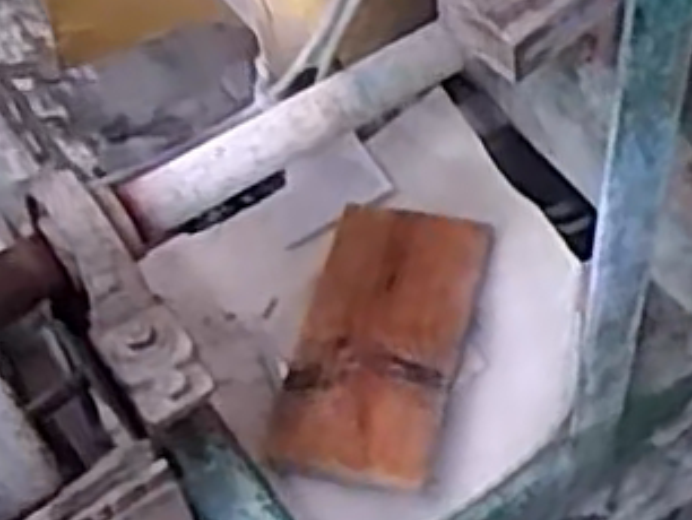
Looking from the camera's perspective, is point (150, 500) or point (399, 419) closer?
point (150, 500)

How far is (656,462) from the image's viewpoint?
3.941 ft

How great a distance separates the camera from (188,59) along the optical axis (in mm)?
1641

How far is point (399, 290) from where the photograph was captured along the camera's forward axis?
1.052 m

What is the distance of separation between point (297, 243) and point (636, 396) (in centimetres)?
29.4

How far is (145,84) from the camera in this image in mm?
1621

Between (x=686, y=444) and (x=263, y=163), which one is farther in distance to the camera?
(x=686, y=444)

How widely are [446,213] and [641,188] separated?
0.342 m

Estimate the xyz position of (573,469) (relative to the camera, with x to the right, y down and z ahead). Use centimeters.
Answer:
(17.0, 15.7, 101.3)

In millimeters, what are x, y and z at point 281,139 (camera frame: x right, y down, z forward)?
(-40, -76, 887)

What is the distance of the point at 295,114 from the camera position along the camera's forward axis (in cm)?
89.6

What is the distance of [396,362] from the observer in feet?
3.338

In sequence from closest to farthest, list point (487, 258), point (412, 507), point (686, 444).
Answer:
1. point (412, 507)
2. point (487, 258)
3. point (686, 444)

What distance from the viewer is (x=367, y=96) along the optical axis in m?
0.902

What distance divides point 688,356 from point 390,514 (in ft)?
0.878

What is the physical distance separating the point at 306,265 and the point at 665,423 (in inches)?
12.24

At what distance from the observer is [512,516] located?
1.005 meters

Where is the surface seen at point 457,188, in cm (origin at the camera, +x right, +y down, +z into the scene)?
(9.1, -5.8, 111.2)

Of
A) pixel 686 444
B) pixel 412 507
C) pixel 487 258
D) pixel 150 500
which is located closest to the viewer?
pixel 150 500

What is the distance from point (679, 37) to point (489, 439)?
1.274 feet

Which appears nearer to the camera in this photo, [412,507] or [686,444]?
[412,507]

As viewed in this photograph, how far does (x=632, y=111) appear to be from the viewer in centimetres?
72.0

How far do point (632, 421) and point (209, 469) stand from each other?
1.114ft
